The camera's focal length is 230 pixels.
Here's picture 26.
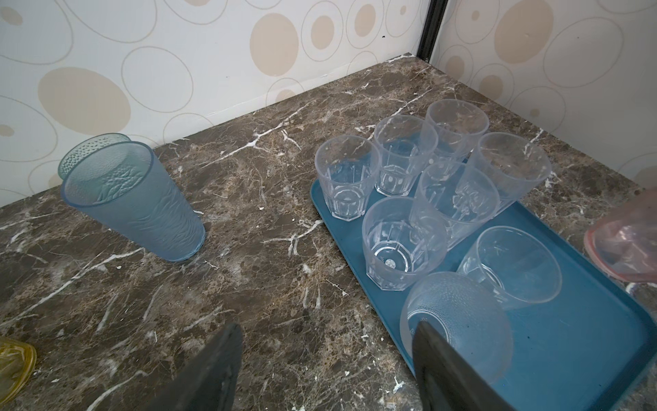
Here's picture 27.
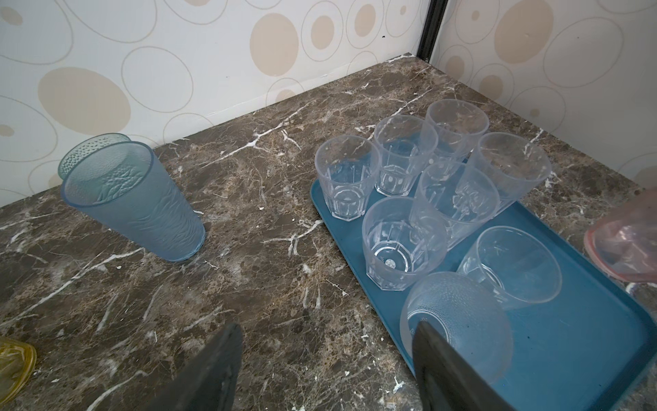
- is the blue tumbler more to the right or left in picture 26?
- Left
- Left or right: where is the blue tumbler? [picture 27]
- Left
